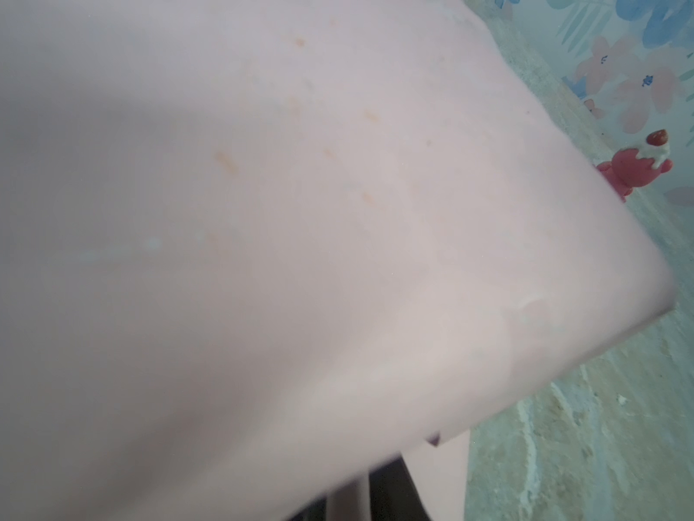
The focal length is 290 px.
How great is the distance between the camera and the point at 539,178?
0.252 feet

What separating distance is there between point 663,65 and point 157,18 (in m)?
0.608

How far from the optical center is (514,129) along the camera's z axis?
0.284 feet

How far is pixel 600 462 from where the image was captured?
142mm

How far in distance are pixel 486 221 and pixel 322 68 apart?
2.03 inches

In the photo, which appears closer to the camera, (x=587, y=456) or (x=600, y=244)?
(x=600, y=244)

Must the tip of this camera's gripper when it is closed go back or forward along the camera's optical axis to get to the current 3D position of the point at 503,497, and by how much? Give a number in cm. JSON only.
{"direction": "forward", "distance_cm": 2.0}

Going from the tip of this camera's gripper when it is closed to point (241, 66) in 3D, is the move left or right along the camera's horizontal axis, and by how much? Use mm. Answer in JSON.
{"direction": "left", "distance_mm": 24}

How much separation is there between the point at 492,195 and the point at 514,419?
0.377ft

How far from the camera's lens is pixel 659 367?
19.8cm

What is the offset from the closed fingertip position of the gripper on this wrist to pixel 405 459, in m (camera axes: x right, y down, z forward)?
(0.019, 0.014, 0.008)

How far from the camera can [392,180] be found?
0.203 feet

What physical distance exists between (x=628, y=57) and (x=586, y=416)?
51.9cm

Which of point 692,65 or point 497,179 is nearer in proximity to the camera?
point 497,179

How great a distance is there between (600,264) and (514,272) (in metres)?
0.025

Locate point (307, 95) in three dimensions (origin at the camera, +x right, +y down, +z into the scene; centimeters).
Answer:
(-0.9, -3.5, 6.6)

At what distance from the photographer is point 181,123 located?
0.184ft

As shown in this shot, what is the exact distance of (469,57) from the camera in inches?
3.91

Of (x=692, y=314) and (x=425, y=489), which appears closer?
(x=425, y=489)

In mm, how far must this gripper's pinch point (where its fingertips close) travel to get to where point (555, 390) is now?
123

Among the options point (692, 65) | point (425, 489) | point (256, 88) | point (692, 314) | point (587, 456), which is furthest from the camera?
point (692, 65)

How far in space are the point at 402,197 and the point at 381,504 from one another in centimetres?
5.9

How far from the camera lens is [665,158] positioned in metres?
0.237

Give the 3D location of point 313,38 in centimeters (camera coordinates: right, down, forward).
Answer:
(-0.8, -5.2, 7.4)

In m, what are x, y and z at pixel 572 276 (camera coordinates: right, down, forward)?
(0.048, 0.003, 0.062)

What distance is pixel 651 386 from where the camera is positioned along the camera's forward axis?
0.185m

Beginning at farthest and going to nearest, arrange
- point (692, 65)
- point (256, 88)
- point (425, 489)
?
point (692, 65) > point (425, 489) > point (256, 88)
